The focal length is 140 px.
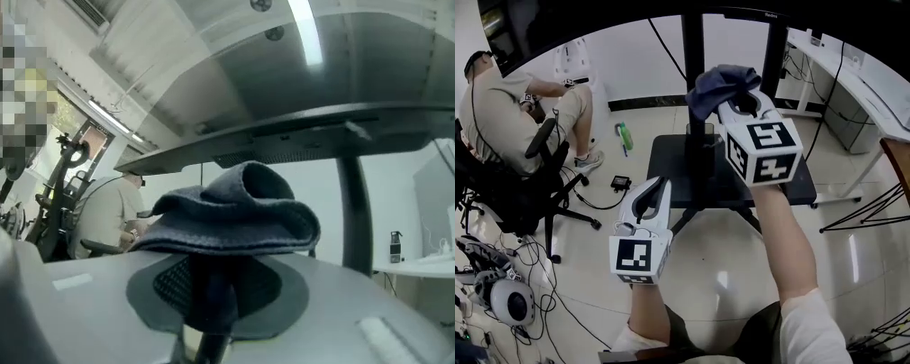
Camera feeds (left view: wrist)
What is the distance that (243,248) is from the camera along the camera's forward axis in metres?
0.072

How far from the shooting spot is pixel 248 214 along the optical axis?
88 mm

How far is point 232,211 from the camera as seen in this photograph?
0.087 meters

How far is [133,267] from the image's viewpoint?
0.172 feet

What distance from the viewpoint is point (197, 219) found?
9.2 centimetres

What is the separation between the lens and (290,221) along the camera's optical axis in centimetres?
8.9

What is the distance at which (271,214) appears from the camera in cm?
8.8

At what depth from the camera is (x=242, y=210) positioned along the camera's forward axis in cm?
8.7

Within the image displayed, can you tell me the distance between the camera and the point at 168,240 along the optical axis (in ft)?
0.248

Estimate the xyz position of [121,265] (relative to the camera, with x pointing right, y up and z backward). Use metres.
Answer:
(-0.051, -0.042, -0.051)
